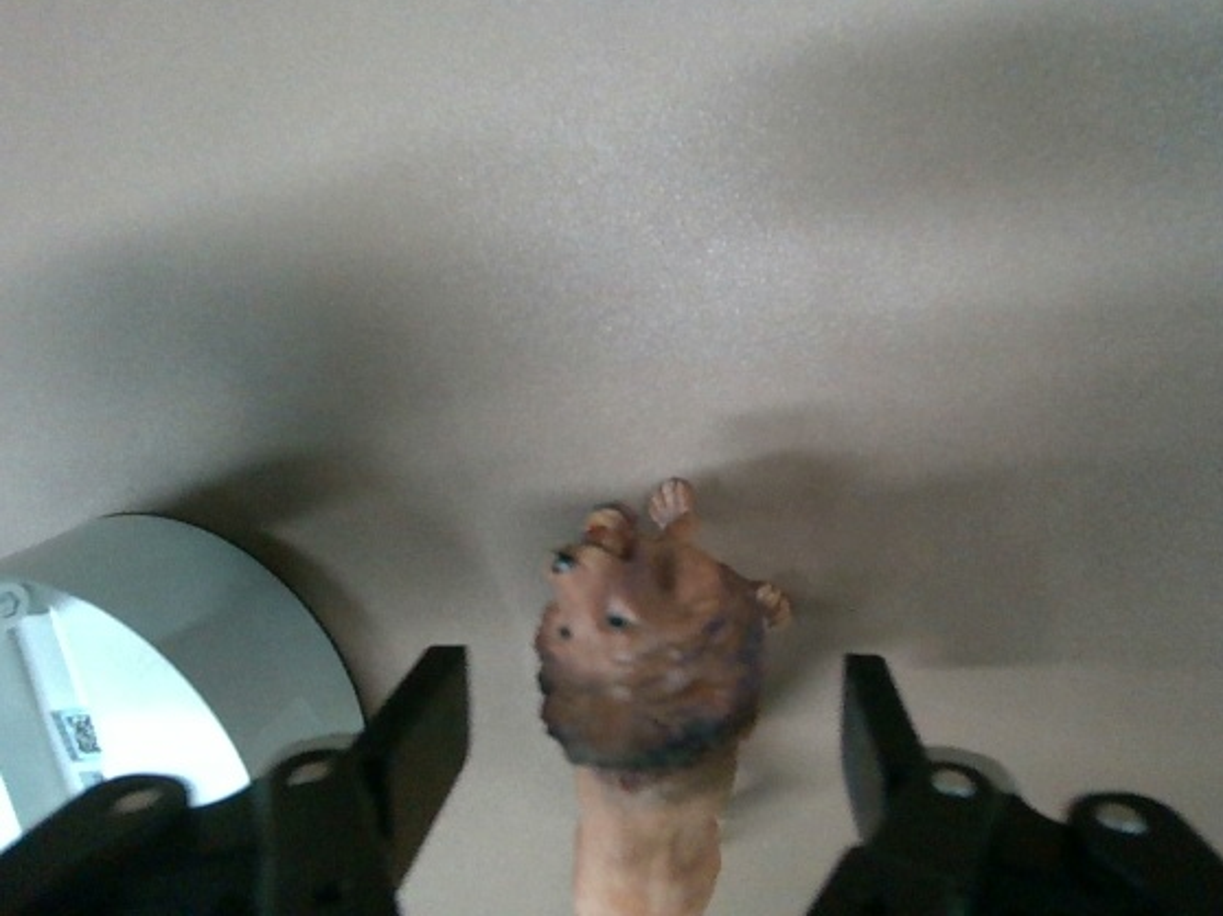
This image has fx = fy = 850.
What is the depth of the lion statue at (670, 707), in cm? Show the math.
Actual span ~ 3.1 cm
Edge pixels: (538, 671), (751, 730)
Apparent span = sqrt((751 - 538)**2 + (730 - 671)**2) = 221 px
Depth = focal length * actual span / apparent span = 850 * 3.1 / 221 = 11.9 cm
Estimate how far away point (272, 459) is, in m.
0.205
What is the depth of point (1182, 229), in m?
0.147
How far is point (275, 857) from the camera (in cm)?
9.1
